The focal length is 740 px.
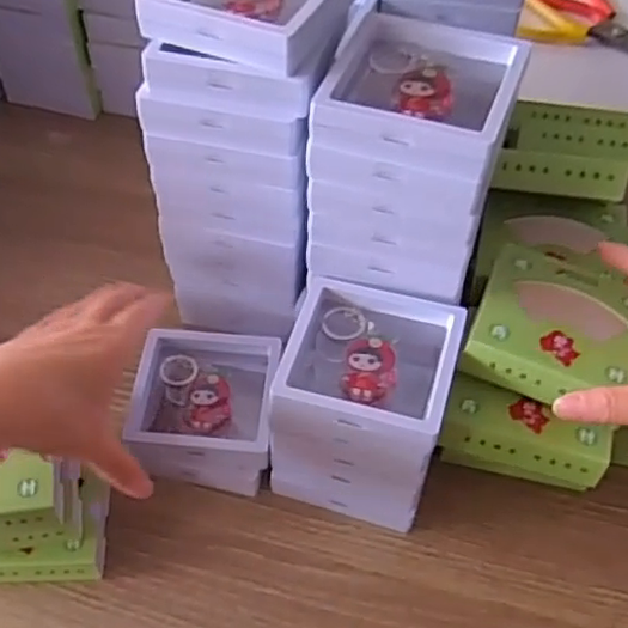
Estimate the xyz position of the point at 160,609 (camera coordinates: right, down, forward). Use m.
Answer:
(-0.088, 0.170, 0.402)

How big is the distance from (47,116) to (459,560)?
52.4cm

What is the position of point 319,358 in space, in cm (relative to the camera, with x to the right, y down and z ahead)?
(0.3, 2.6, 42.0)

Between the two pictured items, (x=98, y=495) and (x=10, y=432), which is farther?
(x=98, y=495)

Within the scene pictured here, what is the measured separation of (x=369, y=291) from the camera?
0.440m

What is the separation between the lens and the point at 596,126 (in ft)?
1.920

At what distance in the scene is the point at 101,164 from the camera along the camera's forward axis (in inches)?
25.53

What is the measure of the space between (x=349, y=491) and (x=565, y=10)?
1.929ft

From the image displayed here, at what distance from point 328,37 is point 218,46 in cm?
5.8

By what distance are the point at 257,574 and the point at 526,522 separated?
16.9 cm

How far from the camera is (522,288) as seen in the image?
43.8cm

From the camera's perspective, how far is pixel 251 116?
1.337 feet

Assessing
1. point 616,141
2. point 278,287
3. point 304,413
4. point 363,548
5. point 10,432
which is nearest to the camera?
point 10,432

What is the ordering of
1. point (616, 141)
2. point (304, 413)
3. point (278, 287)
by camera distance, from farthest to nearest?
point (616, 141) → point (278, 287) → point (304, 413)

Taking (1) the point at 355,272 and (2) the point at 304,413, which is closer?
(2) the point at 304,413

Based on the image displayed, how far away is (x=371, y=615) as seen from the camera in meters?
0.405

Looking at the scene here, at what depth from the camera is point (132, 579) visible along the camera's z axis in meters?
0.413

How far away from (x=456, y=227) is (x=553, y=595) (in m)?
0.212

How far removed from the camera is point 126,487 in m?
0.383

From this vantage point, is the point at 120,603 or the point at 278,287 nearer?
the point at 120,603

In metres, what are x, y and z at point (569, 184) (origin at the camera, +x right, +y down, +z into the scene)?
(0.156, -0.076, 0.494)

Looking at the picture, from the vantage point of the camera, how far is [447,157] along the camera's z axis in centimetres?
37.3

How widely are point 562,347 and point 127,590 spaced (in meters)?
0.279
